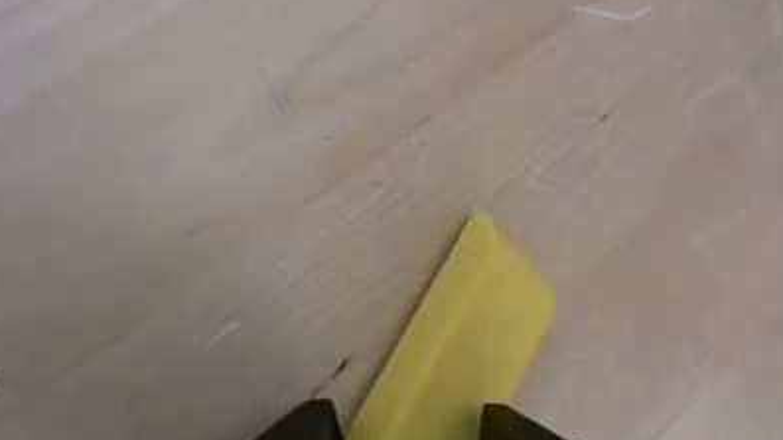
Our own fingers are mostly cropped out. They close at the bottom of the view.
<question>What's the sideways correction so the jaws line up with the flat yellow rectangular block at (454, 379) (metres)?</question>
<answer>Right by 0.008 metres</answer>
